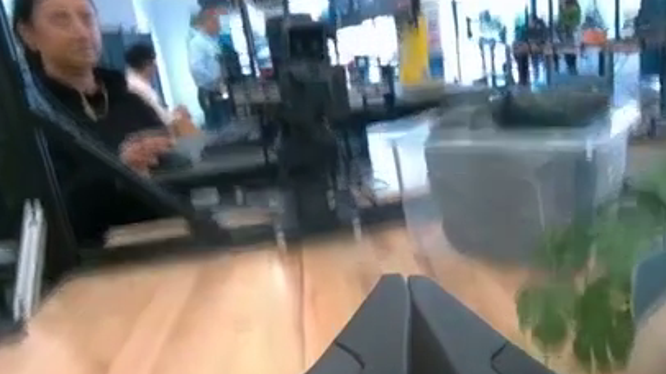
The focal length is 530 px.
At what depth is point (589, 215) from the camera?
0.43 m

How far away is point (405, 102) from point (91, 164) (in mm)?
602

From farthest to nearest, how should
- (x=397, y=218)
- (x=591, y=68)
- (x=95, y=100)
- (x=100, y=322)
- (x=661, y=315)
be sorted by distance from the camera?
(x=591, y=68) > (x=95, y=100) > (x=397, y=218) > (x=100, y=322) > (x=661, y=315)

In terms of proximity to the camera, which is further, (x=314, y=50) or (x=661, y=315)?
(x=314, y=50)

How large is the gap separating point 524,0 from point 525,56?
490mm

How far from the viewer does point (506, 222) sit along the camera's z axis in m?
0.55

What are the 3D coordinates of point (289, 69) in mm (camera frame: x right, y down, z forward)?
(-45, -122, 565)

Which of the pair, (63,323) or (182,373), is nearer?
(182,373)

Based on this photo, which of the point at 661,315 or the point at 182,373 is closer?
the point at 661,315

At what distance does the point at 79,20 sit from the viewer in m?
1.23

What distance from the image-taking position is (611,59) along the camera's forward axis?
184.05 inches

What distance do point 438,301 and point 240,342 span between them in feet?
1.50

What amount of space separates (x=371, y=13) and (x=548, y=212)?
2.446ft

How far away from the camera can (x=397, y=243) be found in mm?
704

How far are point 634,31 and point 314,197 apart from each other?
15.890ft

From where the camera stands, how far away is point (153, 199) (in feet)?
2.42

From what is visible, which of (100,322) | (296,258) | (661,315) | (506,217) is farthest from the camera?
(296,258)

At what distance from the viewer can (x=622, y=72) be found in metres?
4.68

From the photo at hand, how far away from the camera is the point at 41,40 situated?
1215 mm

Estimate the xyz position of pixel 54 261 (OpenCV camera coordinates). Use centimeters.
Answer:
(-38.3, 10.4, 74.6)

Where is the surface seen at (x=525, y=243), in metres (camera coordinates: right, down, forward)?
(0.201, 0.059, 0.543)

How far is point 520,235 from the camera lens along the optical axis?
0.54m

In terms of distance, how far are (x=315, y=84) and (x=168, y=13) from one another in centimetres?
460.1
